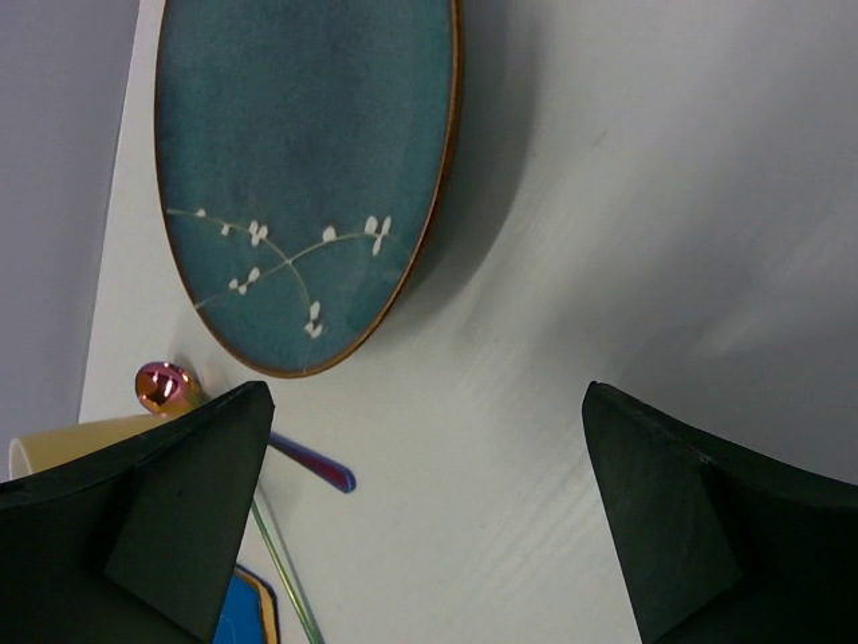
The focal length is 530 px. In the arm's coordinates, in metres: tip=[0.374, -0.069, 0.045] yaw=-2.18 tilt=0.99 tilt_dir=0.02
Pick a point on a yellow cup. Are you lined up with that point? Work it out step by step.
Yellow cup: at (36, 452)
Spot straight below the gripper: (511, 369)
Offset right in the picture ≈ -0.213 m
Offset up in the picture ≈ -0.056 m
Picture right, in the arm's axes = (cos(yaw), sin(yaw)) = (cos(-2.18), sin(-2.18)) = (-0.572, -0.820)
Picture up, in the arm's axes = (-sin(yaw), cos(yaw)) = (0.820, -0.572)
Move = offset right · picture right + offset up · picture up = -0.213 · (-0.572, -0.820) + (-0.056) · (0.820, -0.572) = (0.076, 0.207) m
Target = tip + move = (0.374, -0.069) + (0.076, 0.207) = (0.450, 0.138) m
Distance to move = √(0.076² + 0.207²) = 0.221 m
Lined up (within 0.02 m)? 0.221 ≥ 0.02, so no
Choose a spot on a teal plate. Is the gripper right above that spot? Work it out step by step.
Teal plate: at (309, 113)
Spot straight below the gripper: (511, 369)
Offset right in the picture ≈ -0.096 m
Offset up in the picture ≈ 0.100 m
Picture right, in the arm's axes = (cos(yaw), sin(yaw)) = (cos(-2.18), sin(-2.18)) = (-0.572, -0.820)
Picture up, in the arm's axes = (-sin(yaw), cos(yaw)) = (0.820, -0.572)
Move = offset right · picture right + offset up · picture up = -0.096 · (-0.572, -0.820) + 0.100 · (0.820, -0.572) = (0.137, 0.022) m
Target = tip + move = (0.374, -0.069) + (0.137, 0.022) = (0.511, -0.047) m
Distance to move = √(0.137² + 0.022²) = 0.139 m
Lined up (within 0.02 m)? 0.139 ≥ 0.02, so no
